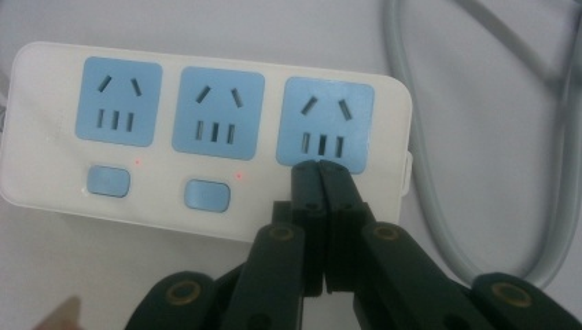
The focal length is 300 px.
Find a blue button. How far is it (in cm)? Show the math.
Position in the image: (107, 179)
Edges: (106, 194), (110, 168)
Size in the image = √((110 - 106)² + (194 - 168)²) = 26 px
Real size ≈ 1.1 cm
Distance from the camera = focal length × real size / size in the image = 300 × 1.1 / 26 = 12.7 cm
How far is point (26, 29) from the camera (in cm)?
15.8
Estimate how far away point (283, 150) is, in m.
0.115
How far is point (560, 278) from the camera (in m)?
0.132
